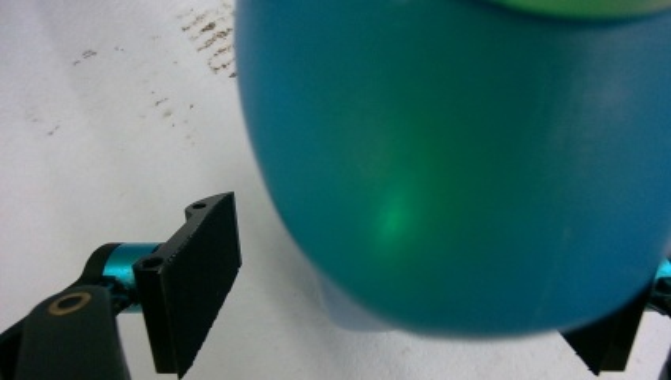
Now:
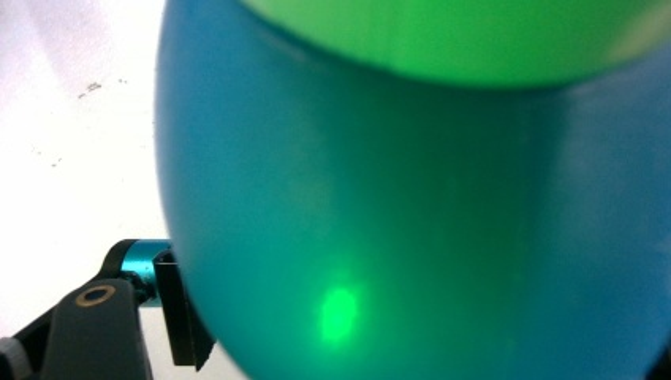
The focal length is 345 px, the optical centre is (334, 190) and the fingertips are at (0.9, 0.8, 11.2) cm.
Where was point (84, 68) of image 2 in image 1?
[78, 34]
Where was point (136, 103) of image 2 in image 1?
[134, 72]
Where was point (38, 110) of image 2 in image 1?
[31, 76]
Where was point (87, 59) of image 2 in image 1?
[81, 24]
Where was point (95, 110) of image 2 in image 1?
[91, 77]
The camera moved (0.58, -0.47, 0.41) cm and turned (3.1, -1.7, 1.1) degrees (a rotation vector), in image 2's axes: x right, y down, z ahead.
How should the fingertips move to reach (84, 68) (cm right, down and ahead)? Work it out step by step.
In image 1: (78, 34)
Lens distortion: small
With the camera's turn undone = (78, 34) rotated by (-3.1, 1.7, -1.1) degrees = (96, 64)
Shift in x = 96 − 84 = 12 px
Pixels from centre = 96 − 334 = -238 px
Depth = (focal length × move right − pixels from centre × move ahead) ÷ shift = (345 × 0.58 − (-238) × 0.41) ÷ 12 = (200.1 − (-97.58)) ÷ 12 = 297.68 ÷ 12 = 24.8 cm
Right of the camera ≈ -18.2 cm
Down from the camera ≈ -8.9 cm
From the fingertips = (right, down, depth) − fingertips = (-18.2, -8.9, 24.8) − (0.9, 0.8, 11.2) = (-19.1, -9.7, 13.6) cm
Would closing now pinch that exact spot? no
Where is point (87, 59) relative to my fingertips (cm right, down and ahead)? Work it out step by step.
In image 1: (81, 24)
Lens distortion: small
With the camera's turn undone = (81, 24) rotated by (-3.1, 1.7, -1.1) degrees = (99, 54)
Shift in x = 99 − 87 = 12 px
Pixels from centre = 99 − 334 = -235 px
Depth = (focal length × move right − pixels from centre × move ahead) ÷ shift = (345 × 0.58 − (-235) × 0.41) ÷ 12 = (200.1 − (-96.35)) ÷ 12 = 296.45 ÷ 12 = 24.7 cm
Right of the camera ≈ -17.9 cm
Down from the camera ≈ -9.5 cm
From the fingertips = (right, down, depth) − fingertips = (-17.9, -9.5, 24.7) − (0.9, 0.8, 11.2) = (-18.8, -10.3, 13.5) cm
Would closing now pinch that exact spot? no
